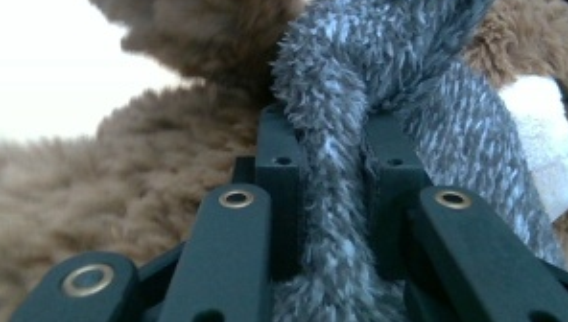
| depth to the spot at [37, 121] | 23.2 centimeters |
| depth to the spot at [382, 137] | 9.1 centimeters |
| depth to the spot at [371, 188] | 8.6 centimeters |
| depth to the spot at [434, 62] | 10.6 centimeters |
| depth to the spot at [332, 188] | 8.7 centimeters |
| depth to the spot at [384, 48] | 9.8 centimeters |
